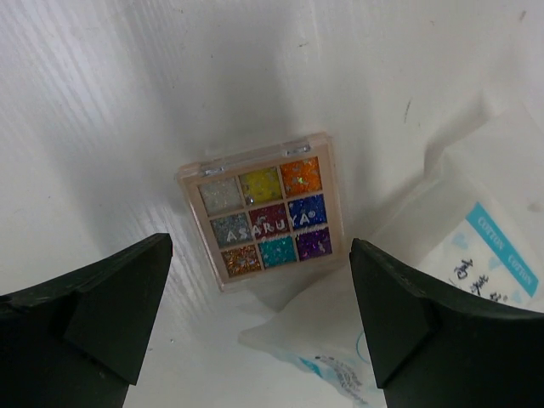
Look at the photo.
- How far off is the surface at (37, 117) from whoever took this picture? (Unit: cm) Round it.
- 14 cm.
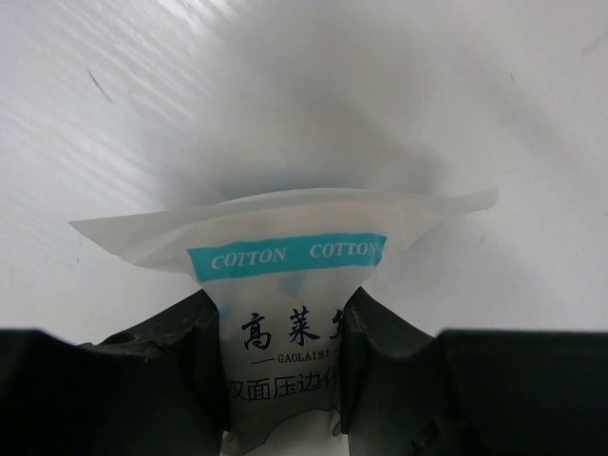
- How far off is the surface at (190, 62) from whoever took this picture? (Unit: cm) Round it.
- 13 cm.
